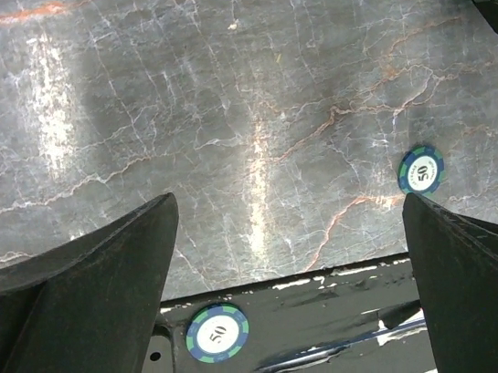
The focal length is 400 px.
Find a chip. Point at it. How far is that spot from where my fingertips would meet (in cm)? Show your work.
Where the fingertips would meet: at (289, 204), depth ≈ 14.9 cm
Chip: at (217, 331), depth ≈ 25.0 cm
Forward = object depth - fingertip depth = 25.0 - 14.9 = 10.1 cm
Right of the fingertips ≈ -4.8 cm
Down from the fingertips ≈ 9.4 cm
Straight-line distance = √(forward² + right² + down²) = √(10.1² + (-4.8)² + 9.4²) = 14.6 cm
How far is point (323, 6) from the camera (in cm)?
23.1
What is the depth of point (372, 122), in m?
0.26
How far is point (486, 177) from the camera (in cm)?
31.6
